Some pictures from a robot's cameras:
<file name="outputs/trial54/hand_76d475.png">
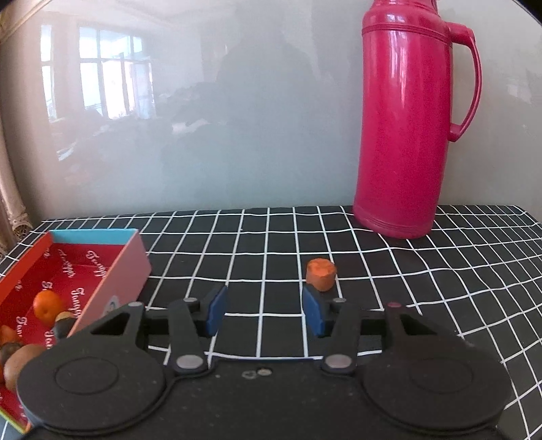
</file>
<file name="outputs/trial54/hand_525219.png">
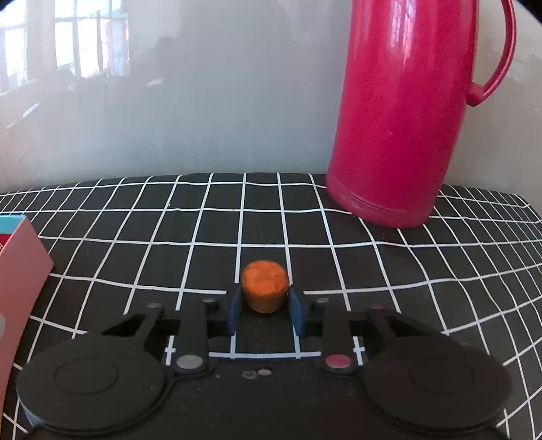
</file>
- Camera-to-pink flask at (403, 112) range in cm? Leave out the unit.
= 17.0
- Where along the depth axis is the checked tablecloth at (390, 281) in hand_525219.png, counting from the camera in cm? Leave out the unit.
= 17.9
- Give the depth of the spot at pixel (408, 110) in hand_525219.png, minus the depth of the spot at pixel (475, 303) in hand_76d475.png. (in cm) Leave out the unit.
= -3.0
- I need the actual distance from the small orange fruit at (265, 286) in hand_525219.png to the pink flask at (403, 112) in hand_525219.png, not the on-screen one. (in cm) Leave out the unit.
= 17.5
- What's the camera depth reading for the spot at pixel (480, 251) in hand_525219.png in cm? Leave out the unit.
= 20.4
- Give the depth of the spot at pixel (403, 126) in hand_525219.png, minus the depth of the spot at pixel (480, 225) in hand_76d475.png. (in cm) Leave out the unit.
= -14.6
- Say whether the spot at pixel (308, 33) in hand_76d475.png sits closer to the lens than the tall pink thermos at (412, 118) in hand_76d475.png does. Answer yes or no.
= No.
